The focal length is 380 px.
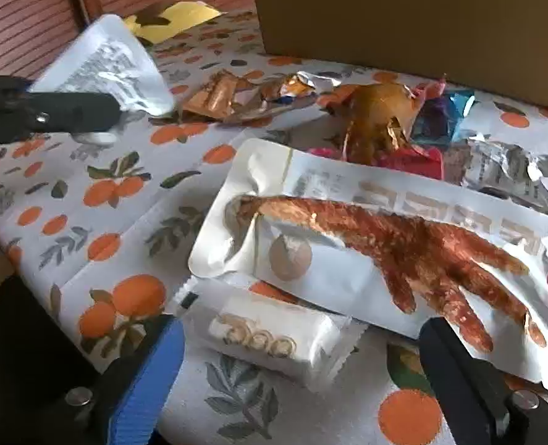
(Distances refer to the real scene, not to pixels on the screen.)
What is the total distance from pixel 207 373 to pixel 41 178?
0.715 feet

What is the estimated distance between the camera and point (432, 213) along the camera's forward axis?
13.8 centimetres

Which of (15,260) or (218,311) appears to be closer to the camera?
(218,311)

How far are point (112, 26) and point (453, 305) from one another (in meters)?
0.180

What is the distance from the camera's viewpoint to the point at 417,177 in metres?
0.150

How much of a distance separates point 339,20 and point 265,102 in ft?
0.332

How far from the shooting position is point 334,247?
0.140 meters

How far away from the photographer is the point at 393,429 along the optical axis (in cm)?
10.1

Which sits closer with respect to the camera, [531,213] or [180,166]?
[531,213]

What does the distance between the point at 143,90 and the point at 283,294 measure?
0.394 feet

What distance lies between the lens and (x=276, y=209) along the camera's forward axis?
148mm

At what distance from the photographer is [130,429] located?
71 mm

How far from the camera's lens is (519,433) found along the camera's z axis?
0.187 ft

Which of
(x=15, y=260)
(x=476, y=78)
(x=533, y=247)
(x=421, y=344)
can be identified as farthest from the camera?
(x=476, y=78)

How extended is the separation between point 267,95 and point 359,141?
10.2 cm

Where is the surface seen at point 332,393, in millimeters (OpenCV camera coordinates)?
(18, 56, 114)

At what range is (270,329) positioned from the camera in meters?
0.122

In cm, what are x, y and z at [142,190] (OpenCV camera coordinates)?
(-7.8, -1.9, 21.4)

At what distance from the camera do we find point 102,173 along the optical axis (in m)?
0.237

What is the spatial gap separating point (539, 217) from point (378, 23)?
197mm

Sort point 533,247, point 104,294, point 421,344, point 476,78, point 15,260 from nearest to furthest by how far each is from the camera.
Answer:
1. point 421,344
2. point 533,247
3. point 104,294
4. point 15,260
5. point 476,78

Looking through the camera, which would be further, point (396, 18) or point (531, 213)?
point (396, 18)

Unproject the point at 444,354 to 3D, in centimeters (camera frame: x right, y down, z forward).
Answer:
(4.3, 3.4, 8.7)
